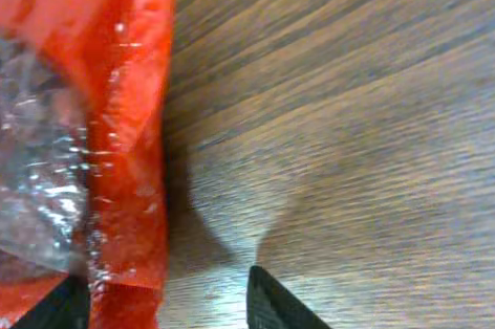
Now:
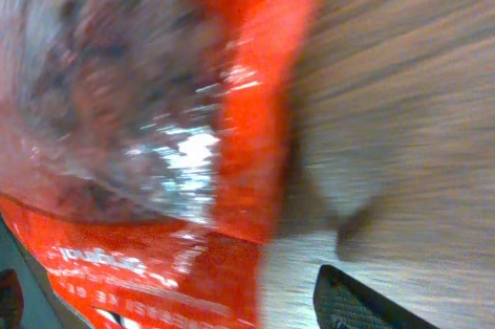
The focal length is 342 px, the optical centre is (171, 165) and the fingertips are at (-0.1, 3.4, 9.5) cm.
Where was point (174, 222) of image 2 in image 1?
[66, 275]
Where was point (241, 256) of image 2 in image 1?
[134, 303]
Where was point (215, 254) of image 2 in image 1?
[108, 305]
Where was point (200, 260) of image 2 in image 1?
[97, 310]
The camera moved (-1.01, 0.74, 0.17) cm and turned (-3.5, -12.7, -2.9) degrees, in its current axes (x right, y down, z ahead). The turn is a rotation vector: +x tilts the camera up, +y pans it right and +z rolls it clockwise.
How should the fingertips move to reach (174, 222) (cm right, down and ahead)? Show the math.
Match in image 1: (66, 275)
Lens distortion: small
Corrected for the turn = (66, 275) rotated by (3.5, 12.7, 2.9) degrees = (141, 245)
Disparity in x = 141 - 174 = -33 px
Pixels from centre = 141 - 171 = -30 px
Depth = (focal length · move right - pixels from centre · move ahead) / disparity = (342 · (-1.01) - (-30) · 0.17) / (-33) = (-345.42 - (-5.1)) / (-33) = -340.32 / (-33) = 10.3 cm
Right of the camera = (x - centre x) · depth / focal length = (174 - 171) · 10.3 / 342 = 0.1 cm
Down from the camera = (y - centre y) · depth / focal length = (222 - 165) · 10.3 / 342 = 1.7 cm
Offset = (right, down, depth) - fingertips = (0.1, 1.7, 10.3) - (-0.1, 3.4, 9.5) = (0.2, -1.7, 0.8) cm
Between the fingers? maybe
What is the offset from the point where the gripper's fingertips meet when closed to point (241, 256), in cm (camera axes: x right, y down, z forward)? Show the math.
Match in image 1: (134, 303)
Lens distortion: small
Corrected for the turn = (134, 303) rotated by (3.5, 12.7, 2.9) degrees = (204, 279)
Disparity in x = 204 - 241 = -37 px
Pixels from centre = 204 - 171 = 33 px
Depth = (focal length · move right - pixels from centre · move ahead) / disparity = (342 · (-1.01) - 33 · 0.17) / (-37) = (-345.42 - 5.61) / (-37) = -351.03 / (-37) = 9.5 cm
Right of the camera = (x - centre x) · depth / focal length = (241 - 171) · 9.5 / 342 = 1.9 cm
Down from the camera = (y - centre y) · depth / focal length = (256 - 165) · 9.5 / 342 = 2.5 cm
Offset = (right, down, depth) - fingertips = (1.9, 2.5, 9.5) - (-0.1, 3.4, 9.5) = (2.0, -0.9, 0.0) cm
Between the fingers? maybe
